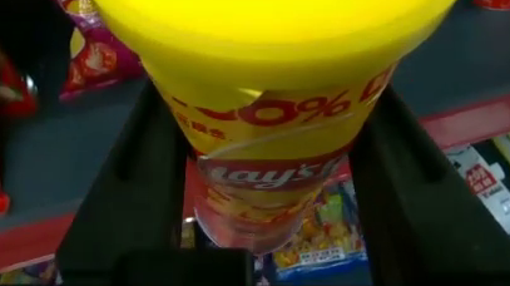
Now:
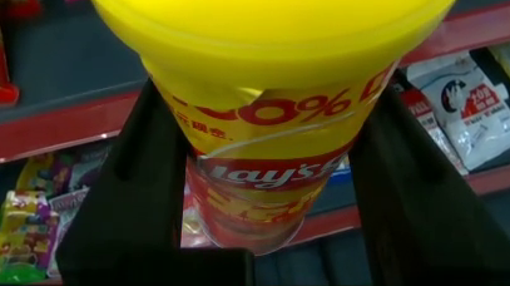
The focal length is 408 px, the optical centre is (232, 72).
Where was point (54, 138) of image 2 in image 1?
[43, 250]
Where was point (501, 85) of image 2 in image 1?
[496, 165]
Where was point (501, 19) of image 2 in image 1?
[487, 118]
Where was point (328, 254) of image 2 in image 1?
out of view
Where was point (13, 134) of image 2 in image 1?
[0, 247]
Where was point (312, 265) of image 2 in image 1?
out of view
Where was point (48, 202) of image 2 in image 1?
out of view
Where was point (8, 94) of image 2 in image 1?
out of view
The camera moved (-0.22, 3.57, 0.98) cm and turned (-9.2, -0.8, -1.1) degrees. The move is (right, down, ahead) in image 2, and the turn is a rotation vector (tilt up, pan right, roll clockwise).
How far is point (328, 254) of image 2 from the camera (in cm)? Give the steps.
In image 1: out of view, so can't triangulate
Depth ≈ 98.7 cm
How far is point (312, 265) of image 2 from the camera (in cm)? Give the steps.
In image 1: out of view, so can't triangulate
Depth ≈ 97.6 cm
